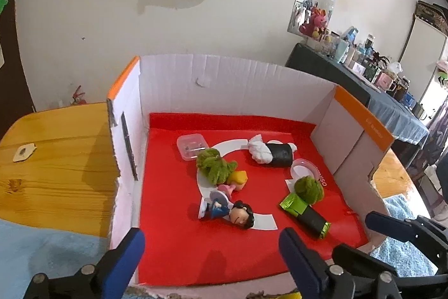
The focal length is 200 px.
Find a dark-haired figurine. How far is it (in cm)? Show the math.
Location: (240, 214)
Edge pixels: (201, 203), (253, 214)
Span in the image = sqrt((253 - 201)**2 + (214 - 203)**2) = 53 px
Real span ~ 4.9 cm
Distance from the camera = focal length * real span / span in the image = 200 * 4.9 / 53 = 18.5 cm
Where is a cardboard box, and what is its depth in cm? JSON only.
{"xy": [351, 141], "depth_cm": 21.4}
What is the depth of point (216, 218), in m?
0.188
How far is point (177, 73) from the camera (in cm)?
20.4
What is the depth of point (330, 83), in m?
0.222
